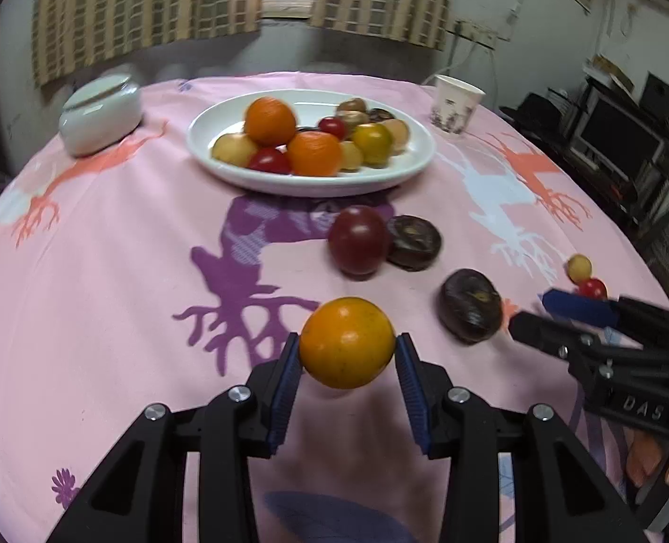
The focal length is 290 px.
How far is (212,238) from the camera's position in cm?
18.6

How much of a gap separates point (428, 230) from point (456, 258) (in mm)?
35

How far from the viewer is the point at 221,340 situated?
0.142m

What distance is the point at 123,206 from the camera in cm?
19.8

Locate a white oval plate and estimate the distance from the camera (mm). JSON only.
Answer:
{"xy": [207, 127], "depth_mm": 263}

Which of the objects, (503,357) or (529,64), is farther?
(529,64)

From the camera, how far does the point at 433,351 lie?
6.00 inches

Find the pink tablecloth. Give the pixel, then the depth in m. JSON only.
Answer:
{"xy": [112, 273], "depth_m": 0.156}

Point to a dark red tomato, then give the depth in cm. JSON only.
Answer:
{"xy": [359, 241], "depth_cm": 16.1}

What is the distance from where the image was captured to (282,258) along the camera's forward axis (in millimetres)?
183

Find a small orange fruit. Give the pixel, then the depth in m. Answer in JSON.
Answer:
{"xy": [347, 342], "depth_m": 0.100}

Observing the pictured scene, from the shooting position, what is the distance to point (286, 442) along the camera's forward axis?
4.51 inches

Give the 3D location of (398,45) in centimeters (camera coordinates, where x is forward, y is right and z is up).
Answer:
(80.4, 22.3, 82.9)

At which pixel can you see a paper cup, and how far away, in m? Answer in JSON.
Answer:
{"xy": [453, 103], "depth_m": 0.319}

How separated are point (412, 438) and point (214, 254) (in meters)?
0.158

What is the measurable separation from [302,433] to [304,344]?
0.049m

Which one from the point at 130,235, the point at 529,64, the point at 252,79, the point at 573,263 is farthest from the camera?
the point at 529,64

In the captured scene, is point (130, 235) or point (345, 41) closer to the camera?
point (130, 235)

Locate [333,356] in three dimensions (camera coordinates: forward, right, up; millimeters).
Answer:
(100, 0, -30)

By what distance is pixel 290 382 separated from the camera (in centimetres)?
9.4

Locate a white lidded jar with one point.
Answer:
(100, 113)

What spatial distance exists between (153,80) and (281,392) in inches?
44.94

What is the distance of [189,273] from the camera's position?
0.166 m
